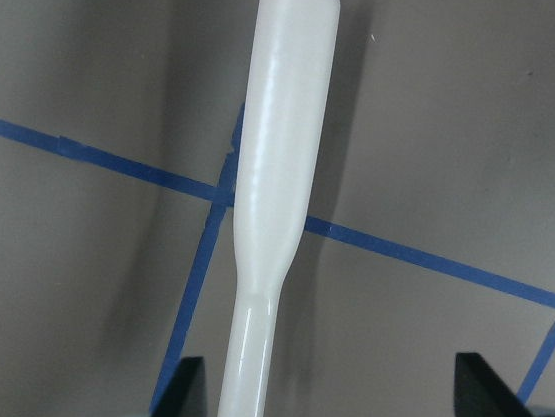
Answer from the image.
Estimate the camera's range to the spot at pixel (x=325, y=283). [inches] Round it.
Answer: 12 in
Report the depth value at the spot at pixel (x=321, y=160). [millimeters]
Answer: 282 mm
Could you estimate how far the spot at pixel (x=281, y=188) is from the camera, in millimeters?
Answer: 232 mm
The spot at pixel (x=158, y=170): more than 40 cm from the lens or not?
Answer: no
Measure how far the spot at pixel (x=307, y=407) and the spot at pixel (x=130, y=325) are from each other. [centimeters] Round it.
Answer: 13 cm
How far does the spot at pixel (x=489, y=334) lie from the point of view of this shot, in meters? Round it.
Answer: 0.31 m
